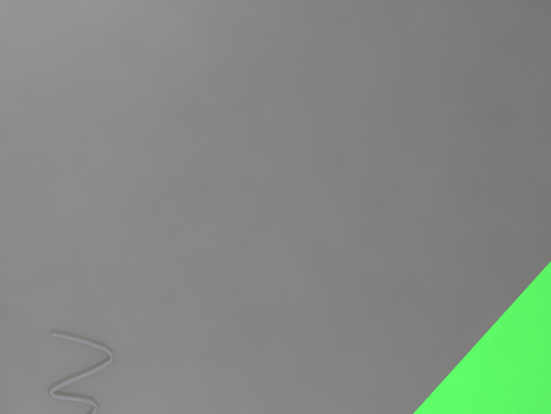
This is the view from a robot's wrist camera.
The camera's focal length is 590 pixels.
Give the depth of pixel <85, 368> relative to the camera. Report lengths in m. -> 0.376 meters
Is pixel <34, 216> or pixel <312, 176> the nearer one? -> pixel <34, 216>
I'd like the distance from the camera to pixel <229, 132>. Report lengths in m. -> 0.437 meters
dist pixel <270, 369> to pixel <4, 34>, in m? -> 0.294 meters
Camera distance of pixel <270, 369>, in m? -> 0.422 meters
